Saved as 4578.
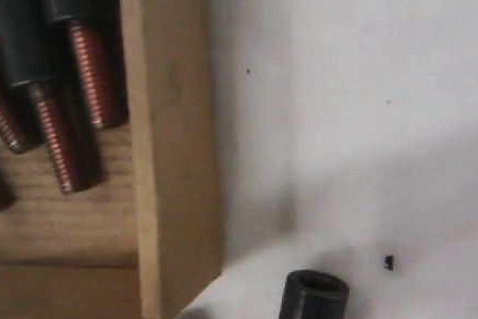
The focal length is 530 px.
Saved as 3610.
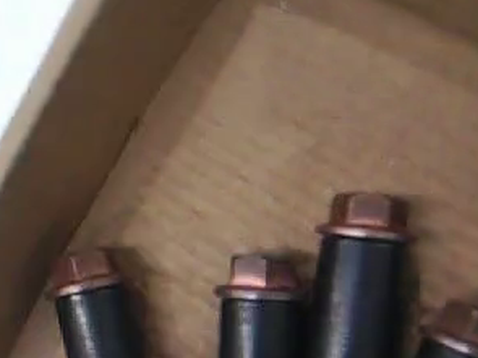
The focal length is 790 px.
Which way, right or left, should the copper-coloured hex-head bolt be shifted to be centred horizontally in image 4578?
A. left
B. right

B

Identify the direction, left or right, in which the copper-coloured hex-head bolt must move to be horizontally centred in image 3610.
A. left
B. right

A

